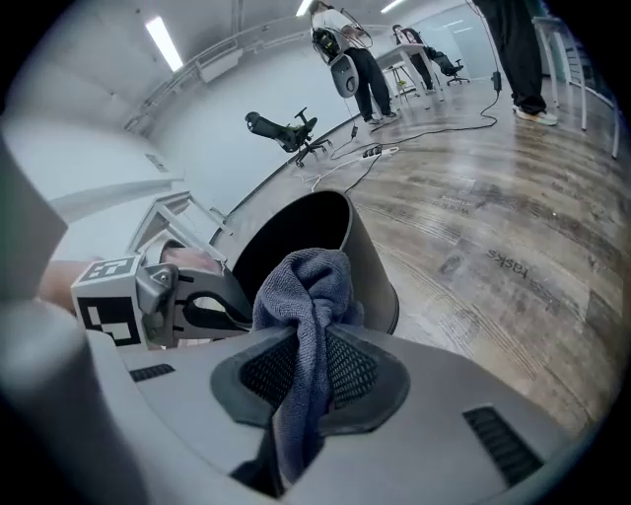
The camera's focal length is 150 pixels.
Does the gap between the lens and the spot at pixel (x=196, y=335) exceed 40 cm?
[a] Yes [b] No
[b]
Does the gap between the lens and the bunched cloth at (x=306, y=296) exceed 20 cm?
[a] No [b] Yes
[a]
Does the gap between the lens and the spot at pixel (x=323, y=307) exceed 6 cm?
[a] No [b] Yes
[b]
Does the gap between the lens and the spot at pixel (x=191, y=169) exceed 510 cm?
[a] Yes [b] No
[b]
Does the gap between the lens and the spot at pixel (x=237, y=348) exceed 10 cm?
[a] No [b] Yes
[a]
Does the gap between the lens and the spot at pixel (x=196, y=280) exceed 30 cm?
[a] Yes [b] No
[b]
